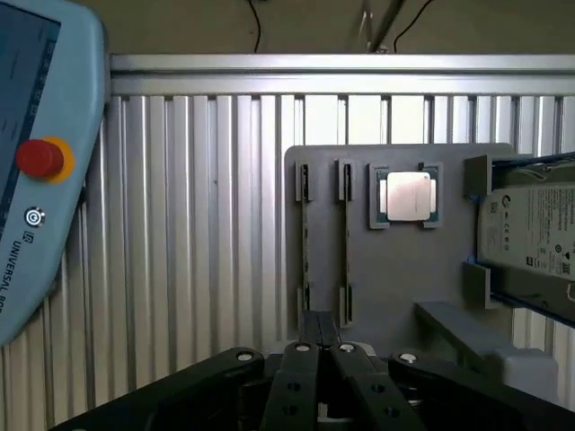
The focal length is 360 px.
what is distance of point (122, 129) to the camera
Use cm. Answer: About 32.2 cm
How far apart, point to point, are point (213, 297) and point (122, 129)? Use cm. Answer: About 17.5 cm
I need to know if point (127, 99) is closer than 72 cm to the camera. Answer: Yep
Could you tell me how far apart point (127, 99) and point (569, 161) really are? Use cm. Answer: About 34.7 cm
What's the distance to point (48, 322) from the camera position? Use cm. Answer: About 33.0 cm
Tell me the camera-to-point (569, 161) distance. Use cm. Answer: About 21.6 cm
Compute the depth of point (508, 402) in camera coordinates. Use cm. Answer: About 7.9 cm
